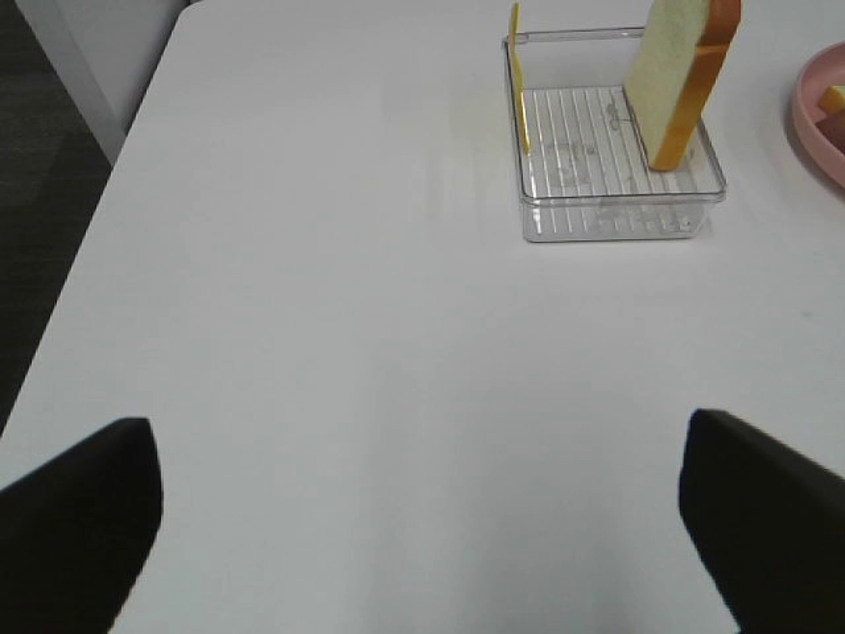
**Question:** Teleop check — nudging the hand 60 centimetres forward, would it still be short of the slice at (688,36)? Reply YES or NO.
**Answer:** NO

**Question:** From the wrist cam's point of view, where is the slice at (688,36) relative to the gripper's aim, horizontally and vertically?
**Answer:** right: 18 centimetres, up: 7 centimetres

